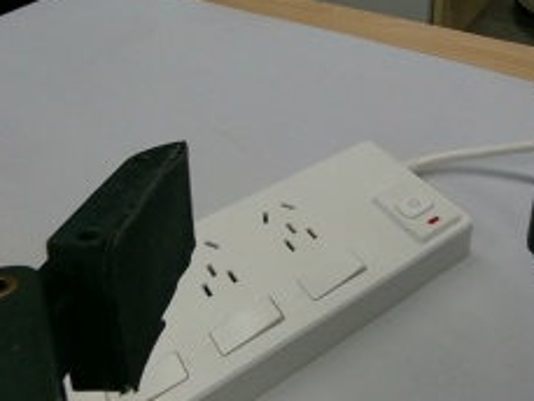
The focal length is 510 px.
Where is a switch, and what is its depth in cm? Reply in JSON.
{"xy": [260, 315], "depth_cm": 21.4}
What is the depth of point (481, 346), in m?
0.223
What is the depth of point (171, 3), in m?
0.555
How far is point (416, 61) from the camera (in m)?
0.422
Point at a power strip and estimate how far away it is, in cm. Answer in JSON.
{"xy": [322, 250], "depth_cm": 24.0}
